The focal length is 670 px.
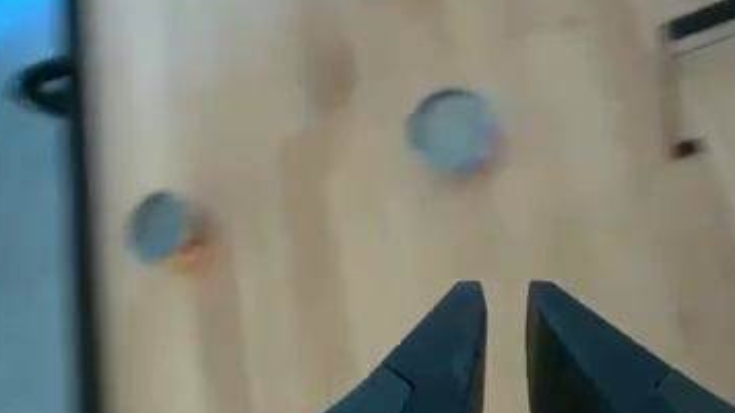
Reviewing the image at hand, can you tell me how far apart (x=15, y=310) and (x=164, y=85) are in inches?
59.97

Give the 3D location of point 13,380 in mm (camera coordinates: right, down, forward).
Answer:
(-927, 460, 1870)

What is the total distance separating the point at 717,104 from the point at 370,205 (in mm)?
297

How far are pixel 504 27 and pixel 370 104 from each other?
0.13 metres

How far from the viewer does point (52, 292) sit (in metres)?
1.90

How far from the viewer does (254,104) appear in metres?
0.63

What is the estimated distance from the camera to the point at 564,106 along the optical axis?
19.71 inches

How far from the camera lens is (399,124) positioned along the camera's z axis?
55.8 cm

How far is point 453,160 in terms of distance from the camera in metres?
0.50

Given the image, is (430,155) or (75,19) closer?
(430,155)

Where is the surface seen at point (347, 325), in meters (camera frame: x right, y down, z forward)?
(-0.014, 0.093, 0.533)

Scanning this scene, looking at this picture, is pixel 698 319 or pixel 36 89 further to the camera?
pixel 36 89

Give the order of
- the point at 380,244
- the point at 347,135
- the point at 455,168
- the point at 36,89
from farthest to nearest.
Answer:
the point at 36,89, the point at 347,135, the point at 380,244, the point at 455,168

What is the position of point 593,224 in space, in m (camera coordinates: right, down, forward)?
(0.164, 0.013, 0.470)

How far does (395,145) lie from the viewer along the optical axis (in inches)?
21.85

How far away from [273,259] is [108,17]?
13.92 inches

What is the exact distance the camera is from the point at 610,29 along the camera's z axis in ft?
1.64

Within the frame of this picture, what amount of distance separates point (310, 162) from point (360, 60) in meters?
0.10

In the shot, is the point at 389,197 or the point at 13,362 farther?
the point at 13,362

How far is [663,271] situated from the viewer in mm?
441

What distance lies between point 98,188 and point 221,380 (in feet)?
0.80

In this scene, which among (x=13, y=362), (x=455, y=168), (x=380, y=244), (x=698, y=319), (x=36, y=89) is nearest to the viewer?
(x=698, y=319)

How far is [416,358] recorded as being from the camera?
7.6 cm
